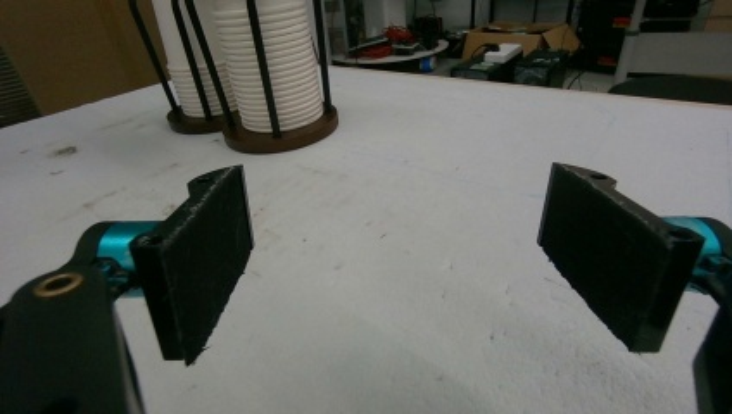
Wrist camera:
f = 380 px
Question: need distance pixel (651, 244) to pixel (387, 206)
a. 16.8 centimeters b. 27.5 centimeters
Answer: a

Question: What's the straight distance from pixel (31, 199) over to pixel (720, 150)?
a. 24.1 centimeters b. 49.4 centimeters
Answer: b

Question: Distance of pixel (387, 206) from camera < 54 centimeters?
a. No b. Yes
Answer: b

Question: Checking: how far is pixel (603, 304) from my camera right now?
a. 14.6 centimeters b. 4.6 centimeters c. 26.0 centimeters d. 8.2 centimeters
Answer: d

